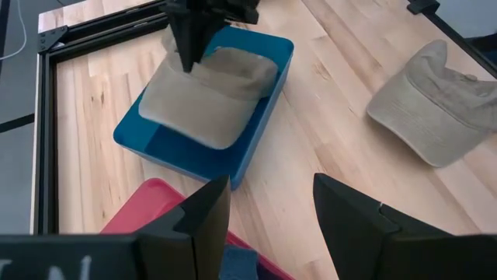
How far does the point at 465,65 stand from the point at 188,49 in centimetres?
46.5

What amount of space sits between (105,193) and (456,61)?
61.6cm

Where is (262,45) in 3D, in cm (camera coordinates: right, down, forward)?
(2.0, -15.9, 40.9)

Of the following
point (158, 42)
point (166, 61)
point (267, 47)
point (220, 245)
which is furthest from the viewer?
point (158, 42)

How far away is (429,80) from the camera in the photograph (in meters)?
0.359

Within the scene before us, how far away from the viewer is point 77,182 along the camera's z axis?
374 mm

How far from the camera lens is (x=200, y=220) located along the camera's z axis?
0.066 metres

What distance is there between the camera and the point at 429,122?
1.113 ft

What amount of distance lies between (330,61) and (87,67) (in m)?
0.468

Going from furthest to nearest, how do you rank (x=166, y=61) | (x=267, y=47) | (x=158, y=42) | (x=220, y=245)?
(x=158, y=42), (x=267, y=47), (x=166, y=61), (x=220, y=245)

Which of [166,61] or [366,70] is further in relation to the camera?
[366,70]

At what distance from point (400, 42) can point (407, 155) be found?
9.26 inches

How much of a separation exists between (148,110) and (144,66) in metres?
0.221

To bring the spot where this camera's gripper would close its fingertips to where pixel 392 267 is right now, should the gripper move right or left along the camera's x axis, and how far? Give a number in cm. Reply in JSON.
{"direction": "right", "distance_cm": 2.2}

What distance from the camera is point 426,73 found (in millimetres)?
365

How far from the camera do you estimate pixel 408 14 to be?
1.633 ft

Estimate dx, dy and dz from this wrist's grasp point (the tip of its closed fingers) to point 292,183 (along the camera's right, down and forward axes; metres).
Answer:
(0.048, 0.039, 0.244)

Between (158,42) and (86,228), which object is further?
(158,42)

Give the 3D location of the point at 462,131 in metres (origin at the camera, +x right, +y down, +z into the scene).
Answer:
(0.290, -0.015, 0.341)

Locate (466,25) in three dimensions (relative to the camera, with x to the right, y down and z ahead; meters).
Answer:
(0.406, -0.221, 0.469)

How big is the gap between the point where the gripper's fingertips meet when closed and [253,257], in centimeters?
16.6

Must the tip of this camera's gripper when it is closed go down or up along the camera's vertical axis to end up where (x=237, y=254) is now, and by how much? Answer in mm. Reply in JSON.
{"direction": "down", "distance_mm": 90}

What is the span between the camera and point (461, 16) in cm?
48.1

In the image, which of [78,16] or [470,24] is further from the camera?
[78,16]

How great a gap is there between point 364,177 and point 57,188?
1.473 feet

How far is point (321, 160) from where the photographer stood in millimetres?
367

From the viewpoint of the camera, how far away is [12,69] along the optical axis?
152.1cm
